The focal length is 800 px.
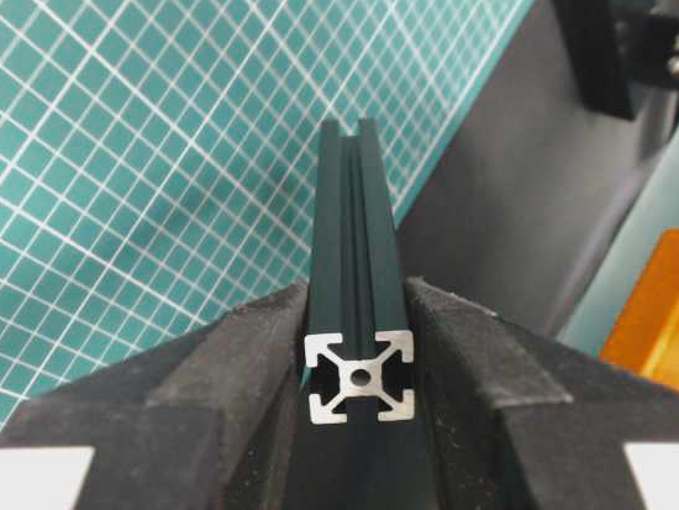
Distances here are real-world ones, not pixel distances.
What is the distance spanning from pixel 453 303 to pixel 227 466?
0.208 feet

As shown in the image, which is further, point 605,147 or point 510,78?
point 605,147

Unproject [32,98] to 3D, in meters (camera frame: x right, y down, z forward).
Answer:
(-0.082, -0.042, 0.217)

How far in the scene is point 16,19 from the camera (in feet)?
0.674

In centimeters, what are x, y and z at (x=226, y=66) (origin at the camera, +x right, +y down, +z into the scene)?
(-3.7, -6.2, 26.4)

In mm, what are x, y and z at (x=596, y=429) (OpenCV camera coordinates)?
(27, 18, 82)

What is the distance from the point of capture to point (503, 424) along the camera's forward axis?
9.0 centimetres

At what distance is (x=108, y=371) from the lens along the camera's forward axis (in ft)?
0.300

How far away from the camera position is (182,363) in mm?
96

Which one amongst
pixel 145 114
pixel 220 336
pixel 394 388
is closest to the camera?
pixel 220 336

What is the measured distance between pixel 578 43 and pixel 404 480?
0.304 m

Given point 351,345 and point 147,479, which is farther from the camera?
point 351,345

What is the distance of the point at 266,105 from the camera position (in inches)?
11.22

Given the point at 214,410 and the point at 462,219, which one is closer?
the point at 214,410

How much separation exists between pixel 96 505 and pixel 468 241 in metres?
0.422

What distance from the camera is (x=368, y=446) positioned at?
47.5cm

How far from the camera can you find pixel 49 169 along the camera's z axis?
0.751 ft

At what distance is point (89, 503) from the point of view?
74 millimetres

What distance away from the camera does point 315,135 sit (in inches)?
12.33

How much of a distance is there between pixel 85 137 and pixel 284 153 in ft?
0.285

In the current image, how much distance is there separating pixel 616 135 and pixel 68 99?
1.585ft

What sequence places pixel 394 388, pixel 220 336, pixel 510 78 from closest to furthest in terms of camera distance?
pixel 220 336 < pixel 394 388 < pixel 510 78
